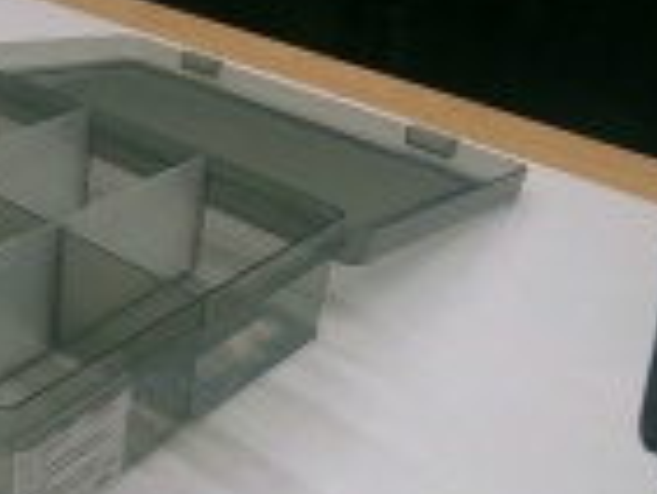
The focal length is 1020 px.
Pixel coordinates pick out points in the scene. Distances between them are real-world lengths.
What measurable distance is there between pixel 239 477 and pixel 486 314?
11.9 cm

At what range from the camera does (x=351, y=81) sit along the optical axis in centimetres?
53.2

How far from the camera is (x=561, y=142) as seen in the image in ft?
1.654

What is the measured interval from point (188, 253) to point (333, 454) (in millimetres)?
70

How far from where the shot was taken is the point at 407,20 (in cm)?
164.9

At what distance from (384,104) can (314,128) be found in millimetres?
92

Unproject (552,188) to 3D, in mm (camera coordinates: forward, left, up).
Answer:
(438, -85, 24)

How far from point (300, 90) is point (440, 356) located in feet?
0.587

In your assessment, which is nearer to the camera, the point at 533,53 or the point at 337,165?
the point at 337,165

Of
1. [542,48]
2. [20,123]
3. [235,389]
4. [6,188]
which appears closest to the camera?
[235,389]

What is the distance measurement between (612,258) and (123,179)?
0.578 ft

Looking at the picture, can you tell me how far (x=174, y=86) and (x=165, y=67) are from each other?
22 millimetres

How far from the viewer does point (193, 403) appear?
25.8cm

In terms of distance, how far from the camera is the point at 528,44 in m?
1.771

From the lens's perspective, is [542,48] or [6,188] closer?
[6,188]

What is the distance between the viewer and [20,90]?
34.1 centimetres

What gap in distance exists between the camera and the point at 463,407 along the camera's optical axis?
0.295 meters

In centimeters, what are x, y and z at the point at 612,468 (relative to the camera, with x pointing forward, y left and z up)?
(28.6, -6.9, -5.5)

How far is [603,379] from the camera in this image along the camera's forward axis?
323 mm

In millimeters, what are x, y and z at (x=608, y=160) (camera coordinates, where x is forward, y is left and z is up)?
(494, -119, 39)

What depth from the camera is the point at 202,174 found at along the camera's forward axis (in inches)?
11.69

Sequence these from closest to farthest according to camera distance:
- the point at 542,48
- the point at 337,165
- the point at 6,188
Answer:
the point at 6,188
the point at 337,165
the point at 542,48

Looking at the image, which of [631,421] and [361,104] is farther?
[361,104]
